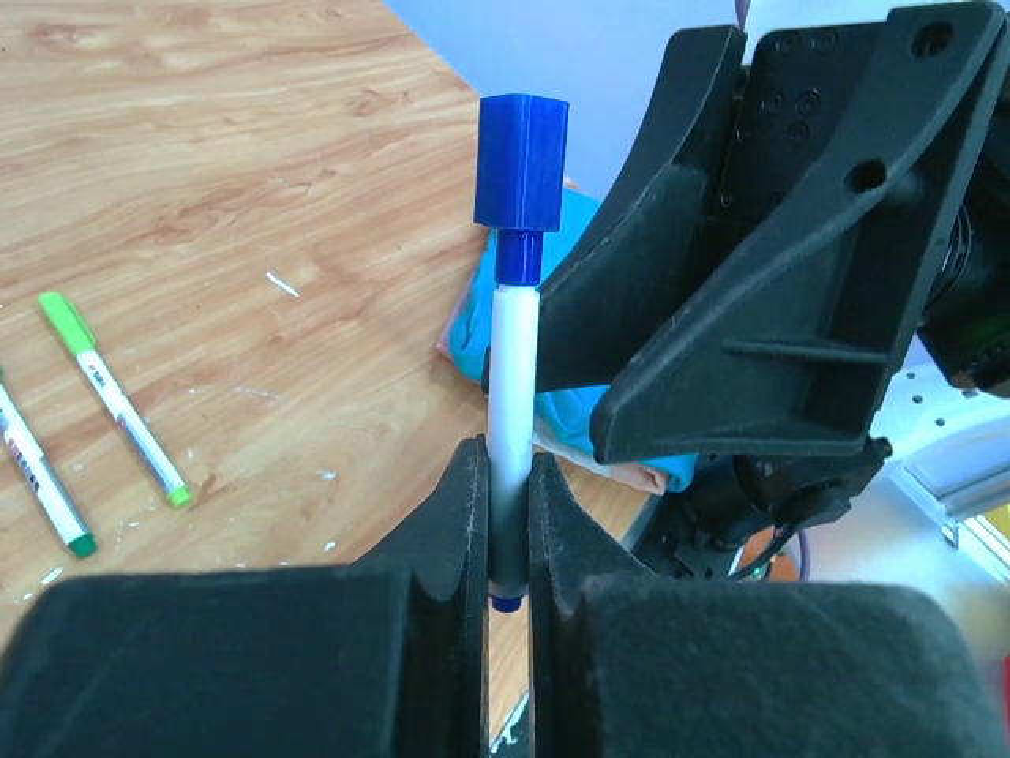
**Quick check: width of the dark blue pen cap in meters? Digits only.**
0.016

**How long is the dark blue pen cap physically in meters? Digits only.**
0.023

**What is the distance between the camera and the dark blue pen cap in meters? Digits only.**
0.107

